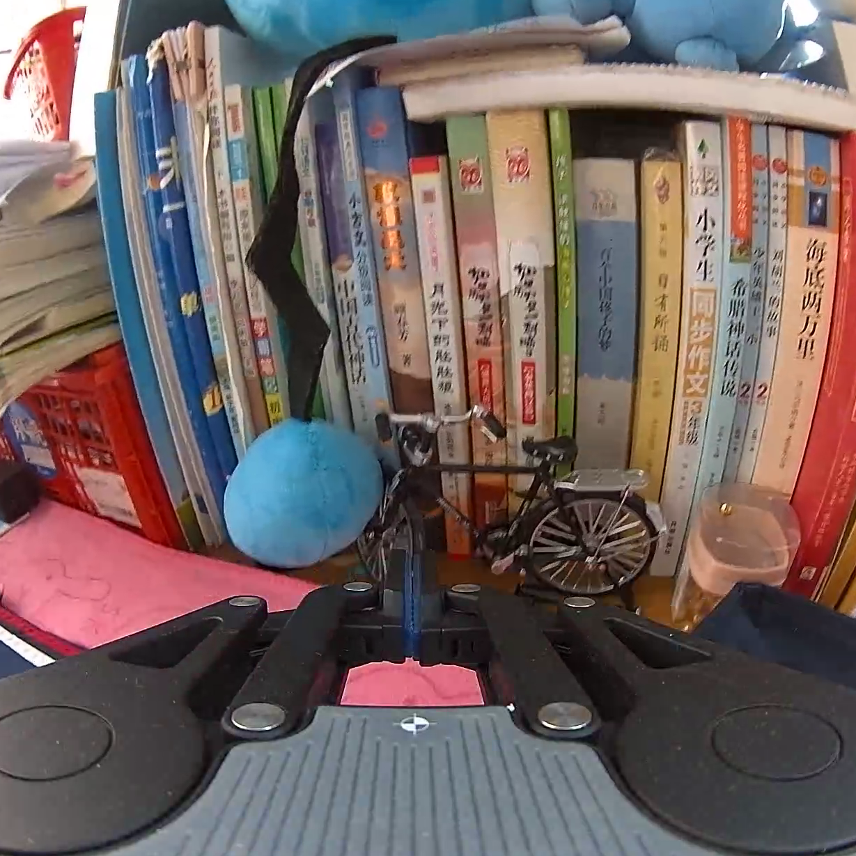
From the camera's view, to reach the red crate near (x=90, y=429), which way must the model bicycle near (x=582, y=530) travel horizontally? Left.
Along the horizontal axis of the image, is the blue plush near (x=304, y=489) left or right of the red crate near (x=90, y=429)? Right.
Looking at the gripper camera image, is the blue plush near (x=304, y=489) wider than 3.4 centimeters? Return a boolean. True
